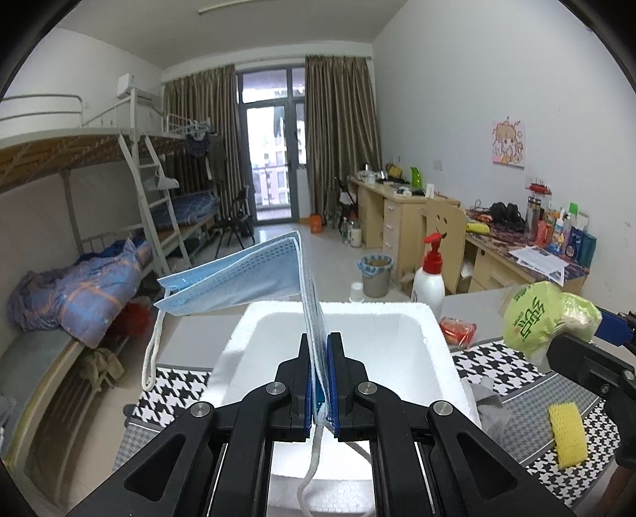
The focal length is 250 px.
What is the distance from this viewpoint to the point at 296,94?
296.8cm

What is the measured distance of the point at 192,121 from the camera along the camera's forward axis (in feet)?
7.203

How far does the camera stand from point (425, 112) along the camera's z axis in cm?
184.4

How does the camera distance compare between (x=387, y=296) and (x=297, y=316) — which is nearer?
(x=297, y=316)

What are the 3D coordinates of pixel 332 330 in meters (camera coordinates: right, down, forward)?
(0.011, 0.048, 0.215)

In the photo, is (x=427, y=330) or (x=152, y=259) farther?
(x=152, y=259)

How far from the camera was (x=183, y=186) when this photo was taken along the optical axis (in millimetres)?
3199

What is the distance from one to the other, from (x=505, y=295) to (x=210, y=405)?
0.648m

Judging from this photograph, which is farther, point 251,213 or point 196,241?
point 251,213

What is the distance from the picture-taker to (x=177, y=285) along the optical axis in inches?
4.32

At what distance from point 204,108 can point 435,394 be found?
160.02 inches

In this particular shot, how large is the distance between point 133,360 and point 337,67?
13.851 feet

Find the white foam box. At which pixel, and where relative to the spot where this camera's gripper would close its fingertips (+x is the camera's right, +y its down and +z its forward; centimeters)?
(431, 350), offset (8.2, 2.0, 3.1)

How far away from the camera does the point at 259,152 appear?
3.346 meters

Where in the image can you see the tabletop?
[477,306]

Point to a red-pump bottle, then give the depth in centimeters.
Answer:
[428,284], 29.5 centimeters

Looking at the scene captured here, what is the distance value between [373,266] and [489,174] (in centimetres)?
108.9

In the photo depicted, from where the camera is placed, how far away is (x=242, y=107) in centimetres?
295.6

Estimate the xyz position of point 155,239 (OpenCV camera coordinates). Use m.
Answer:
(-1.111, -0.250, 1.373)

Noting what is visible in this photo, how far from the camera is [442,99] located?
151.3 cm
